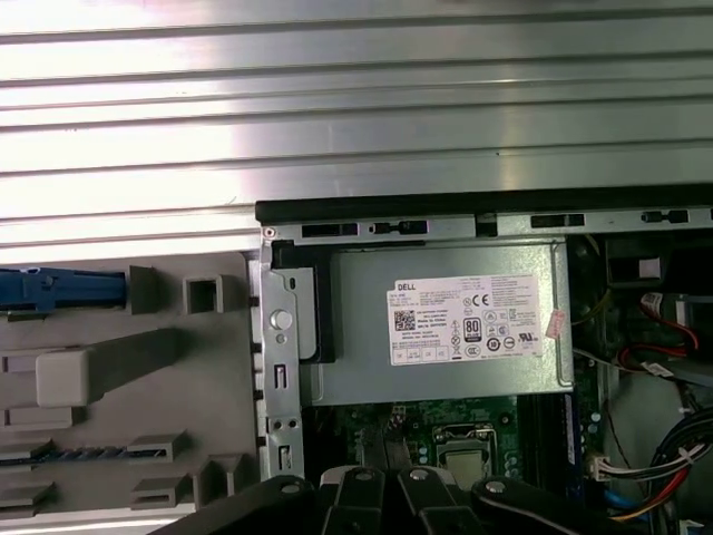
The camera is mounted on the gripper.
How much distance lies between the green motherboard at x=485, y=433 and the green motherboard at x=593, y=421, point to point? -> about 9.1 centimeters
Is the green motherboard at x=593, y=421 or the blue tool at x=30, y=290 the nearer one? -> the blue tool
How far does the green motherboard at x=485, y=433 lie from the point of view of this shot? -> about 35.7 centimeters
